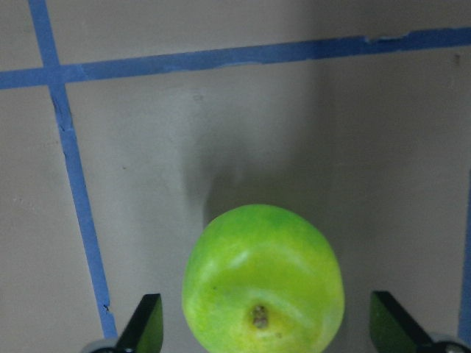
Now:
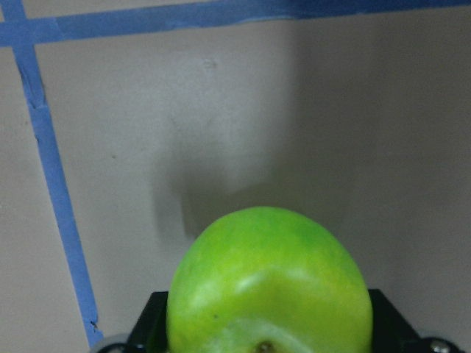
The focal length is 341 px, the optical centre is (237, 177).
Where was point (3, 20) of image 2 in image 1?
[42, 66]
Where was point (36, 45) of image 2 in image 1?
[66, 83]
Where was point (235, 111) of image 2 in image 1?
[218, 132]
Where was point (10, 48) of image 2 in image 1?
[47, 86]
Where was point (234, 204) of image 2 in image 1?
[219, 205]
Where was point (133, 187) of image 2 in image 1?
[139, 192]
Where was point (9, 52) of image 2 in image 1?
[46, 89]
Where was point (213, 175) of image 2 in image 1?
[202, 182]
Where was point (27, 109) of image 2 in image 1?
[58, 131]
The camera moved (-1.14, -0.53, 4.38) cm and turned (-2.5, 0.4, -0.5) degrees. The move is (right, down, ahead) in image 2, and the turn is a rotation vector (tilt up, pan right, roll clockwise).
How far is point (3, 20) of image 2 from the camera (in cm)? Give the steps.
Match in image 1: (42, 66)
Lens distortion: small
Corrected for the turn = (42, 66) rotated by (2.5, -0.4, 0.5) degrees = (37, 47)
Parallax in x = 37 - 3 = 34 px
Pixels from centre = 37 - 237 = -200 px
Depth = (focal length * move right - pixels from centre * move ahead) / parallax = (341 * (-1.14) - (-200) * 4.38) / 34 = (-388.74 - (-876)) / 34 = 487.26 / 34 = 14.3 cm
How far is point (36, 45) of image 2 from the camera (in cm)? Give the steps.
Match in image 1: (66, 83)
Lens distortion: small
Corrected for the turn = (66, 83) rotated by (2.5, -0.4, 0.5) degrees = (62, 65)
Parallax in x = 62 - 36 = 26 px
Pixels from centre = 62 - 237 = -175 px
Depth = (focal length * move right - pixels from centre * move ahead) / parallax = (341 * (-1.14) - (-175) * 4.38) / 26 = (-388.74 - (-766.5)) / 26 = 377.76 / 26 = 14.5 cm
